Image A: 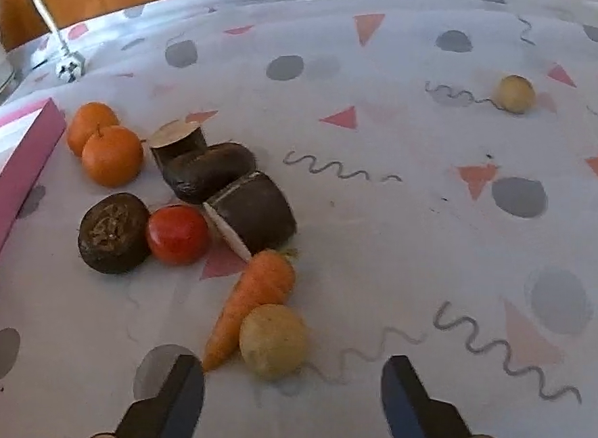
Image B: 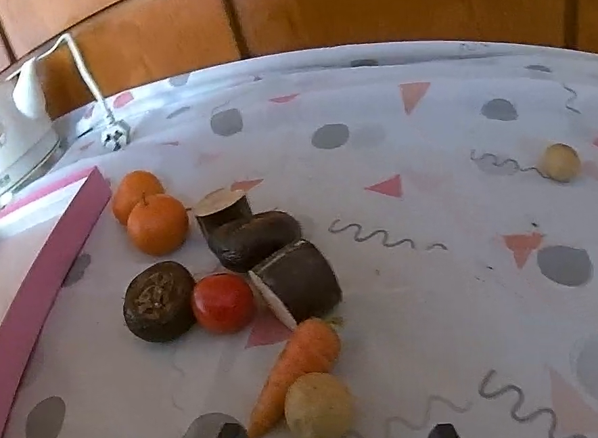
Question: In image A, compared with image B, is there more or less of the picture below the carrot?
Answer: more

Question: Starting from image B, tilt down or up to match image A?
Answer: down

